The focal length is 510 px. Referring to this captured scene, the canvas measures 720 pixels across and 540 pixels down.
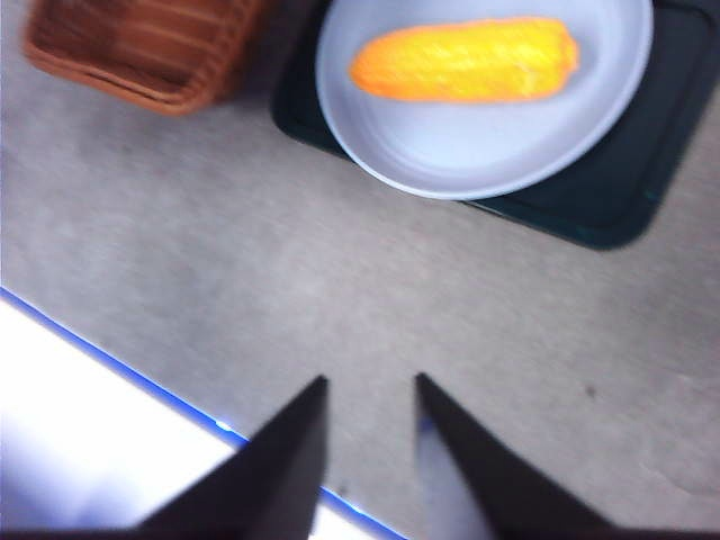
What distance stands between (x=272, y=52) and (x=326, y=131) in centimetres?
8.5

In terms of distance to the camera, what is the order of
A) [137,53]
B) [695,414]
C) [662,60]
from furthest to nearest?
1. [137,53]
2. [662,60]
3. [695,414]

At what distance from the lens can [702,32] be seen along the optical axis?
0.972 feet

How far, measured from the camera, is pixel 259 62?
391 mm

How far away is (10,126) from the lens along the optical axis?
460 millimetres

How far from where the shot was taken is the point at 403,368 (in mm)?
322

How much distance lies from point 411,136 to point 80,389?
0.315 m

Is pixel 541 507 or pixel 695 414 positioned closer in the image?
pixel 541 507

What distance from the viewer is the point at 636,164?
29.6 cm

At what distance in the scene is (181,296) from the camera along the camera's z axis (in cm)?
37.9

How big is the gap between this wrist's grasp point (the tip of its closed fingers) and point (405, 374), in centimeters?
20.3

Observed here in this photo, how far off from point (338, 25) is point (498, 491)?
331mm

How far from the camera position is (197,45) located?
39.7 cm

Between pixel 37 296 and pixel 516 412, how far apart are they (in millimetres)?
385

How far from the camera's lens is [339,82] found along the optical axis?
1.116 ft

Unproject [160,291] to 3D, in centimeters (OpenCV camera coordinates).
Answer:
(-15.8, 1.8, 38.5)

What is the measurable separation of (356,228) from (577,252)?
5.55 inches

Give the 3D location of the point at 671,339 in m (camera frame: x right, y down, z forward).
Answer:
(0.167, 0.039, 0.282)

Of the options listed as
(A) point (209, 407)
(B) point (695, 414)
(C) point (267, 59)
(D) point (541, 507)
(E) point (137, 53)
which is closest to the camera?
(D) point (541, 507)

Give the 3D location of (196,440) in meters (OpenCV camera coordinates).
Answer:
(-0.121, 0.121, 0.357)

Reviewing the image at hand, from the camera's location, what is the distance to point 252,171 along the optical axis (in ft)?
1.237

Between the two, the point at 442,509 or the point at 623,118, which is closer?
the point at 442,509

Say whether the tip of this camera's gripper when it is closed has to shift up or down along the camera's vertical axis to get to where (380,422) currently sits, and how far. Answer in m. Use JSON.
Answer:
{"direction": "down", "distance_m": 0.068}

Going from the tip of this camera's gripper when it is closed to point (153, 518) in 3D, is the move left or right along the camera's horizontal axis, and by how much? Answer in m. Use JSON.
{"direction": "left", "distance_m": 0.030}

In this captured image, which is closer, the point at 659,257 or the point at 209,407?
the point at 659,257

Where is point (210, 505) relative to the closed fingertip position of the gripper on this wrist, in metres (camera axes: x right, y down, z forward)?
(-0.022, 0.003, -0.054)

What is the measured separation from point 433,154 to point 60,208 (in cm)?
31.6
